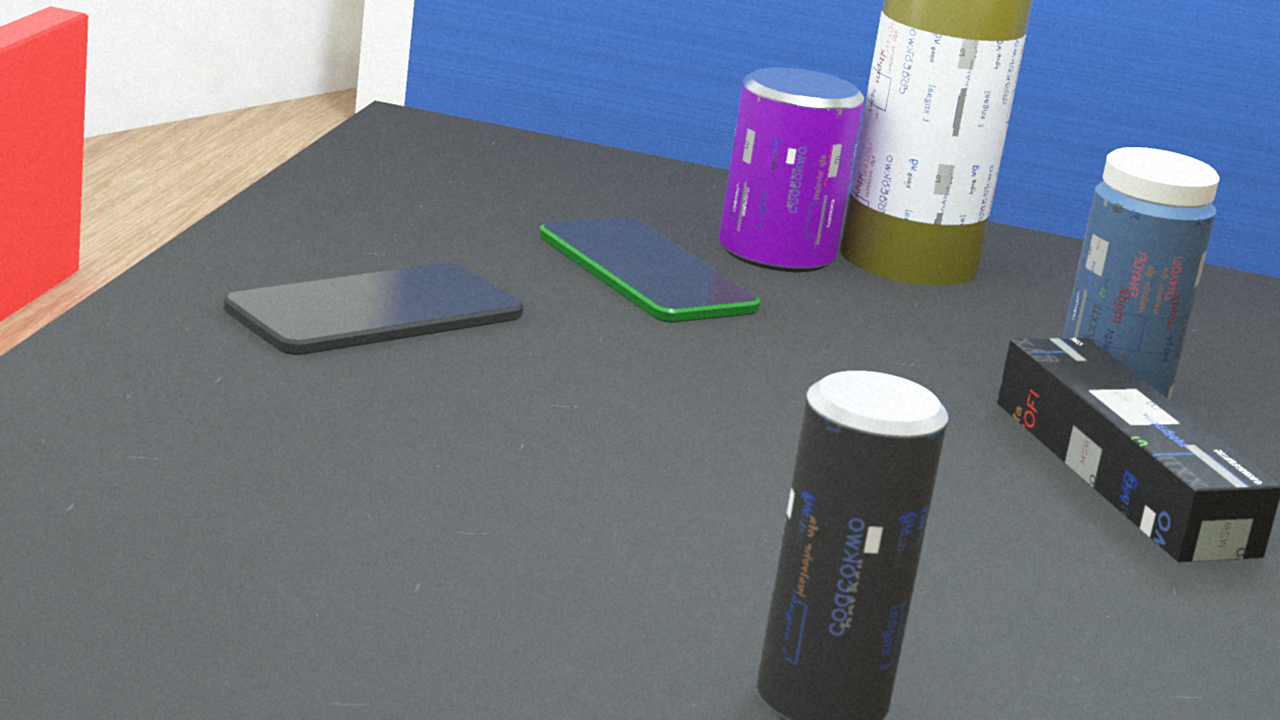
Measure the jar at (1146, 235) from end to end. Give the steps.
Real size: about 11.5 cm
Endpoints: (1117, 359), (1167, 152)
Size in pixels = sqrt((1167 - 1117)^2 + (359 - 152)^2) = 213 px
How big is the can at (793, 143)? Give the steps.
Real size: about 12.3 cm
Endpoints: (773, 269), (806, 70)
Size in pixels = sqrt((806 - 773)^2 + (269 - 70)^2) = 202 px
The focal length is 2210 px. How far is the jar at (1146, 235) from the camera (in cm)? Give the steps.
Depth = focal length * real size / size in pixels = 2210 * 11.5 / 213 = 119.3 cm
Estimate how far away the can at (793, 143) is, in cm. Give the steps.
Depth = focal length * real size / size in pixels = 2210 * 12.3 / 202 = 134.6 cm
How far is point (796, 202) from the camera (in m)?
1.324
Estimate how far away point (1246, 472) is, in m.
1.048
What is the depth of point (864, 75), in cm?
159.2
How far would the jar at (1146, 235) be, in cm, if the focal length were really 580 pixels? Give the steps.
Depth = focal length * real size / size in pixels = 580 * 11.5 / 213 = 31.3 cm
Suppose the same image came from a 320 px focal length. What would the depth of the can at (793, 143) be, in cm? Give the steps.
Depth = focal length * real size / size in pixels = 320 * 12.3 / 202 = 19.5 cm
